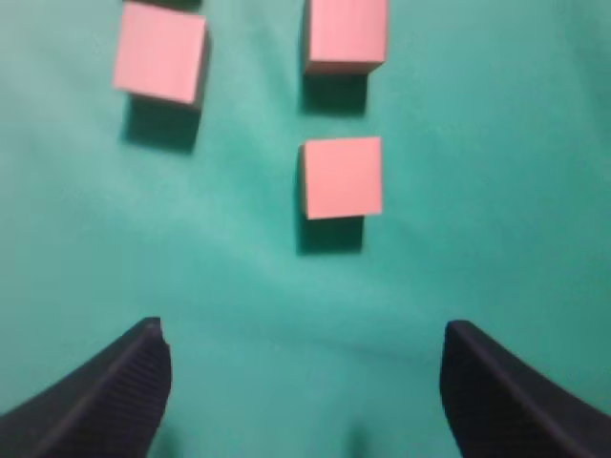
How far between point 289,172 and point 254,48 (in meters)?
0.056

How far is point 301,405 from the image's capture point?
8.78 inches

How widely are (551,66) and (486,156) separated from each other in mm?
51

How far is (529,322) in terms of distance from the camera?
23.2 cm

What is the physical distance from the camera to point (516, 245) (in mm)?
228

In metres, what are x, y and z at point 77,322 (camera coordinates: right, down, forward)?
(-0.101, 0.049, 0.208)

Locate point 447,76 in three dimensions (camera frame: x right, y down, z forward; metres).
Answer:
(0.064, -0.062, 0.216)

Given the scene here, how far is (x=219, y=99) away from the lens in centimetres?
20.5

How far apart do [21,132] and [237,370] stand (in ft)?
0.458

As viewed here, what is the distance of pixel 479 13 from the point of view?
0.214 m

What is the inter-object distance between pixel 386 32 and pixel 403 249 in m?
0.097

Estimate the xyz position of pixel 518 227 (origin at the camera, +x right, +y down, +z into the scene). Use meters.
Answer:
(0.102, 0.008, 0.227)

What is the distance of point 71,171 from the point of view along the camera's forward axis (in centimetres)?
20.2

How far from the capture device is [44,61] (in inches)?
7.71

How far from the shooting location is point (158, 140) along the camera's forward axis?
20.4cm

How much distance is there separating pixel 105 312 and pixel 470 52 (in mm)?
202

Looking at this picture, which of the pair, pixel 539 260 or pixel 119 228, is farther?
pixel 539 260

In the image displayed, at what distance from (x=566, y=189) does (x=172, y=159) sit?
186mm

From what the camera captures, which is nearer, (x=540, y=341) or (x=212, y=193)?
(x=212, y=193)

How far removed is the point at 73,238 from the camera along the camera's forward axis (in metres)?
0.204
